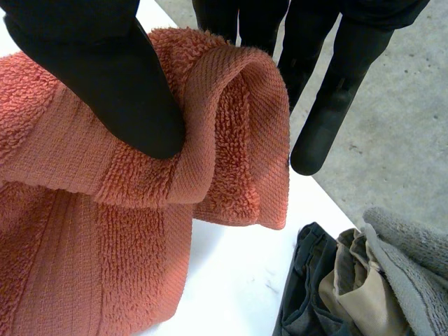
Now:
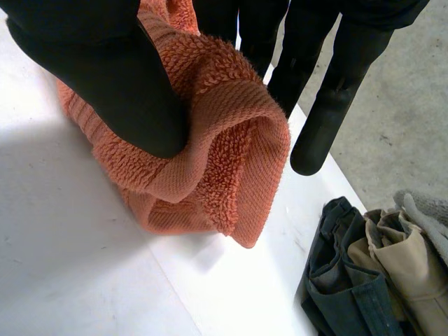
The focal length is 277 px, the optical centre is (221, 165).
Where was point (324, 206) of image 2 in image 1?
[298, 233]
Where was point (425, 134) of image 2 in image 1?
[391, 138]
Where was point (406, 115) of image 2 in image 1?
[370, 123]
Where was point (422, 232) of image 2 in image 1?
[380, 270]
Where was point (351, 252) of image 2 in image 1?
[322, 290]
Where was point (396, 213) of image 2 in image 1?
[365, 238]
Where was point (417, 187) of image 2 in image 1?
[393, 190]
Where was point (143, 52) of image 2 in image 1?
on the gripper
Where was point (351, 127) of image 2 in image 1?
hidden
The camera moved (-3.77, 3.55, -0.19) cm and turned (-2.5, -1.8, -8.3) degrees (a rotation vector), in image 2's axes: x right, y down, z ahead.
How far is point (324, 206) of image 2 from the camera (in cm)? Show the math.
In image 1: (298, 233)
Lens distortion: small
With the camera's turn undone = (298, 233) rotated by (2.5, 1.8, 8.3) degrees = (297, 232)
Shift in x = 297 - 324 = -27 px
Pixels from centre = 297 - 221 = 76 px
Depth = (focal length · move right - pixels from centre · move ahead) / shift = (277 · (-3.77) - 76 · (-0.19)) / (-27) = (-1044.29 - (-14.44)) / (-27) = -1029.85 / (-27) = 38.1 cm
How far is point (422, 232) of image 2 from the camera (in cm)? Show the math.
In image 1: (380, 270)
Lens distortion: small
With the camera's turn undone = (380, 270) rotated by (2.5, 1.8, 8.3) degrees = (373, 280)
Shift in x = 373 - 422 = -49 px
Pixels from centre = 373 - 221 = 152 px
Depth = (focal length · move right - pixels from centre · move ahead) / shift = (277 · (-3.77) - 152 · (-0.19)) / (-49) = (-1044.29 - (-28.88)) / (-49) = -1015.41 / (-49) = 20.7 cm
